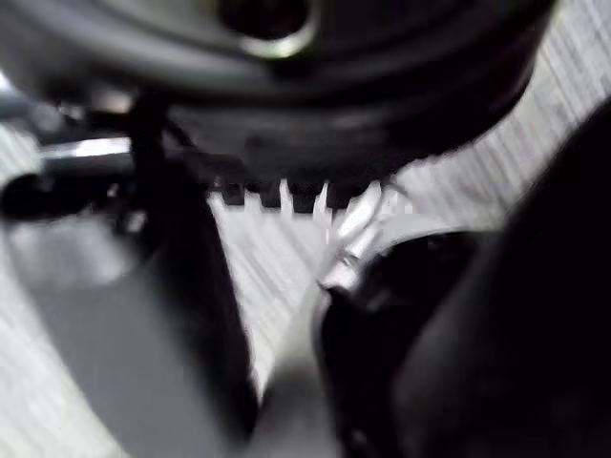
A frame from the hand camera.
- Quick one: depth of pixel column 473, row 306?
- It's 8.8 cm away.
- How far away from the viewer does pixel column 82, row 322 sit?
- Approximately 4.3 cm.
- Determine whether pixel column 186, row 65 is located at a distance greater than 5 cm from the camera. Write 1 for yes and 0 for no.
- 0
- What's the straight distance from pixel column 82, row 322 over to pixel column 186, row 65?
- That's roughly 4.0 cm.
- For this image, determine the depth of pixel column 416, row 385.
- 8.2 cm, roughly.
